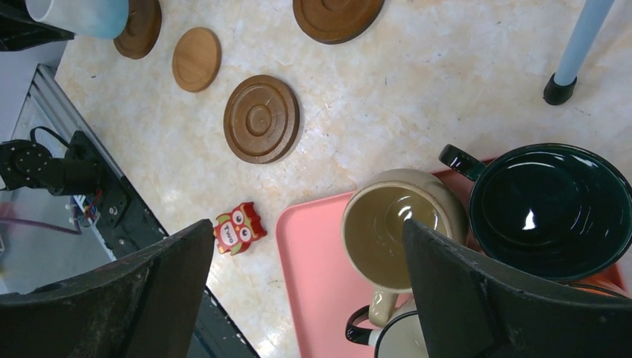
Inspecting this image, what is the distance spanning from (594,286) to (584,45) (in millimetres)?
157

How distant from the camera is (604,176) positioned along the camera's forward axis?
0.19m

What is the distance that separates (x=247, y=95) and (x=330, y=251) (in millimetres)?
219

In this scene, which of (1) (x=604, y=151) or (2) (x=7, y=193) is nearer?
(1) (x=604, y=151)

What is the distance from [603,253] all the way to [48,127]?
86.6cm

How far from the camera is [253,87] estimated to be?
40.1 centimetres

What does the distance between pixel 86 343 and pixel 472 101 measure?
322 millimetres

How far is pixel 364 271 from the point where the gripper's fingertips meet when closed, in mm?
127

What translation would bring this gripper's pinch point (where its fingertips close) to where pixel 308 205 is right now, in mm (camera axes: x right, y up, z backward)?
(-5, -8, -228)

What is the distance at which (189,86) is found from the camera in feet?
1.50

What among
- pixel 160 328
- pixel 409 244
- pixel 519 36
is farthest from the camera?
pixel 519 36

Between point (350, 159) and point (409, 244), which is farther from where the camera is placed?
point (350, 159)

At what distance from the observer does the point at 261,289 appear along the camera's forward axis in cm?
41.3

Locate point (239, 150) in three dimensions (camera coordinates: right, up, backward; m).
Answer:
(-0.098, 0.040, -0.413)

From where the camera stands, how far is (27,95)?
681 mm

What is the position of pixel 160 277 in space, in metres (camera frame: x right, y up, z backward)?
(-0.046, -0.028, -0.095)

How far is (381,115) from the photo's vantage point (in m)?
0.34

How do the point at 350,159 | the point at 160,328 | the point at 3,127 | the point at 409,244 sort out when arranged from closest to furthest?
1. the point at 160,328
2. the point at 409,244
3. the point at 350,159
4. the point at 3,127

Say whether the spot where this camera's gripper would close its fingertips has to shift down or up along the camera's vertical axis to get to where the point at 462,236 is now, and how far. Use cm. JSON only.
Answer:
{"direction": "down", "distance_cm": 2.0}

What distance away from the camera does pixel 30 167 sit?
0.46m

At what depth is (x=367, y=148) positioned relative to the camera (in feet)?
1.14

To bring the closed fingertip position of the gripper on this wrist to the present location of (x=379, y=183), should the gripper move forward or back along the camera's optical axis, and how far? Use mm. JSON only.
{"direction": "forward", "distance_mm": 97}

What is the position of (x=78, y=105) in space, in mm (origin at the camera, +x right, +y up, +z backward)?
(-449, 143, -601)

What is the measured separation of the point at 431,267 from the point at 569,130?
0.792 ft

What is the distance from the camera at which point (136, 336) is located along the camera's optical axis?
0.08 m

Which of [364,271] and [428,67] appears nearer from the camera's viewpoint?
[364,271]

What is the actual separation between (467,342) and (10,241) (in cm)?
97.3
